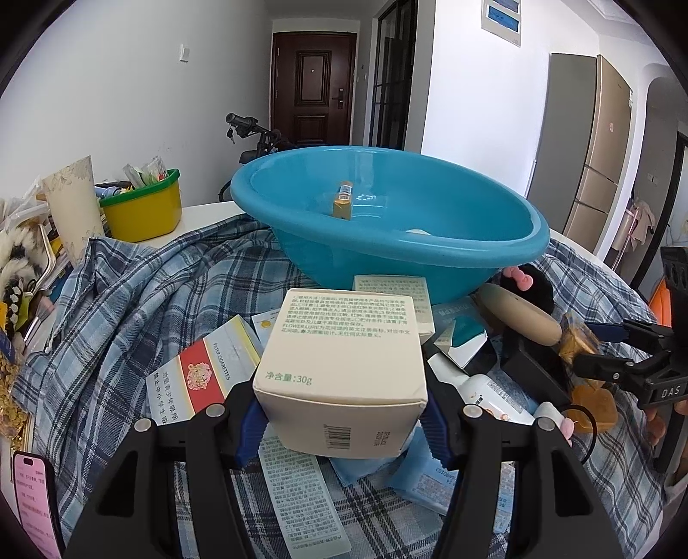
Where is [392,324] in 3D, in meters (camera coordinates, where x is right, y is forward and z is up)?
(0.019, 0.103, -0.013)

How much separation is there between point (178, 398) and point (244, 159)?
1.426m

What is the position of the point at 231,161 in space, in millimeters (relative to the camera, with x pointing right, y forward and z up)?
(-882, 1773, 1016)

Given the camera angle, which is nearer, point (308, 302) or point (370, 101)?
point (308, 302)

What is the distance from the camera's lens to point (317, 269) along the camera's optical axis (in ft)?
0.695

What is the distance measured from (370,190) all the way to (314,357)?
1.229 ft

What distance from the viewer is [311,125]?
11.256 ft

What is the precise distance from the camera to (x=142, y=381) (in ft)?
0.459

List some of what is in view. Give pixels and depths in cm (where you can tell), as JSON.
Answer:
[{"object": "cream cosmetic box", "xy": [340, 366], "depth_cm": 8.8}, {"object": "yellow tub", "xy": [142, 207], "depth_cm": 29.2}, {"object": "blue basin", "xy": [387, 228]}]

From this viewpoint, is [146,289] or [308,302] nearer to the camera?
[308,302]

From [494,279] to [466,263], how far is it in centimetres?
12.6

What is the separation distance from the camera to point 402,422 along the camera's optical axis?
0.280 ft

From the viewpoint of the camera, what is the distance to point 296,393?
0.260ft

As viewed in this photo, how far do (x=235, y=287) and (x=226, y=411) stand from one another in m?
0.183

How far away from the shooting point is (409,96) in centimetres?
166.3

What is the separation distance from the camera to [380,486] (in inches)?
4.74

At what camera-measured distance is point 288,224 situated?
155 millimetres

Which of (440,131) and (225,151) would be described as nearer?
(440,131)
